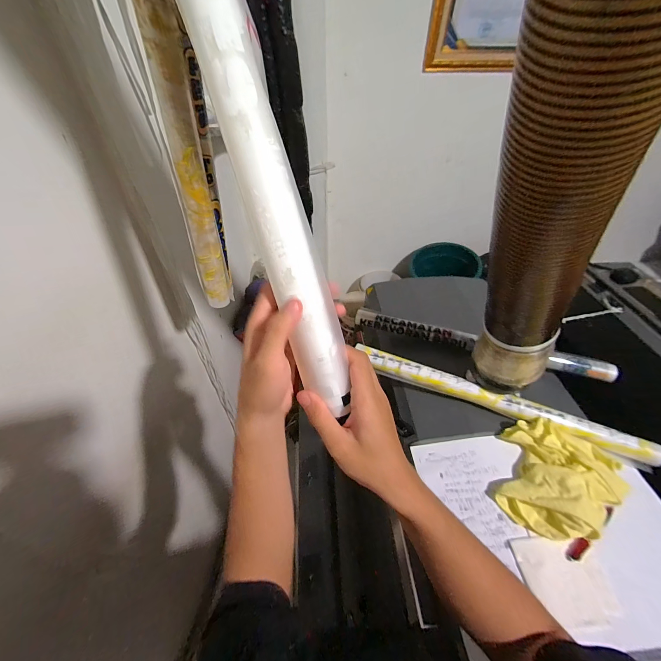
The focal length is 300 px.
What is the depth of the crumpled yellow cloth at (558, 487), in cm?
52.4
